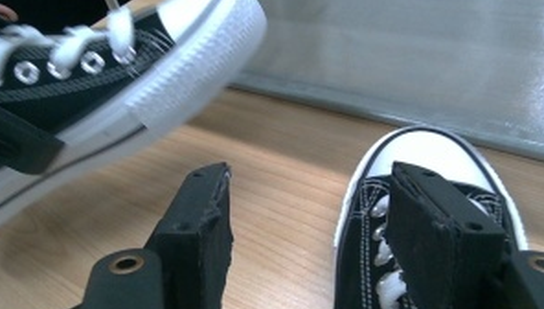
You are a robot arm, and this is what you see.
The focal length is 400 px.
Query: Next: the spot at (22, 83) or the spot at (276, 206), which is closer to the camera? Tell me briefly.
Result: The spot at (22, 83), by the look of it.
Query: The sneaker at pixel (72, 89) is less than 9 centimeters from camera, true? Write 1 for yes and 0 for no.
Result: 0
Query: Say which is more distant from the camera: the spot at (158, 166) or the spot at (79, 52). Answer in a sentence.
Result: The spot at (158, 166) is the more distant one.
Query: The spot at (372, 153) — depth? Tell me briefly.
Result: About 22.6 centimeters from the camera.
